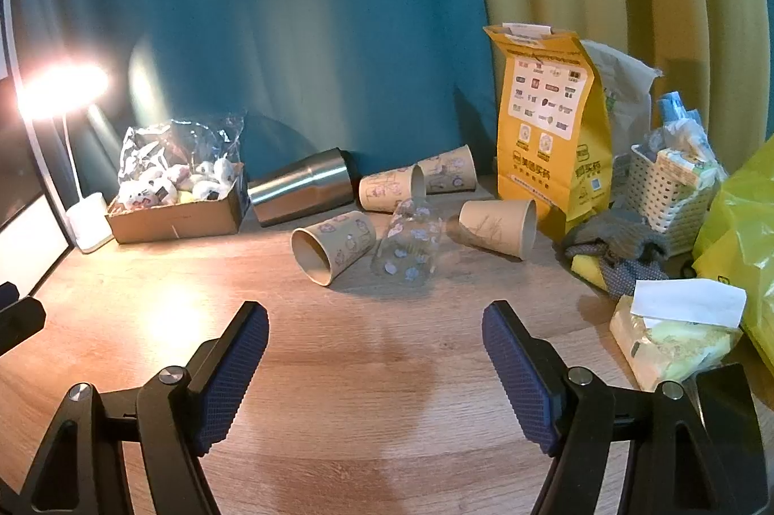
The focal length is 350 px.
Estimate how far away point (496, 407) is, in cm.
23.7
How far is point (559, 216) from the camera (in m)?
0.379
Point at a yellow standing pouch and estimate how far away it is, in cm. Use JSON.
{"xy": [550, 124], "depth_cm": 35.7}
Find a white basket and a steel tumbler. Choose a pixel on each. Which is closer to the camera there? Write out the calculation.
White basket: at (664, 202), depth ≈ 29.7 cm
Steel tumbler: at (301, 185), depth ≈ 50.0 cm
Depths: 29.7 < 50.0
Closer: white basket
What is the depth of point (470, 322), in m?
0.321
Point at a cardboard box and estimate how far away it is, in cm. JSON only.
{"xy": [176, 217], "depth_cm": 48.2}
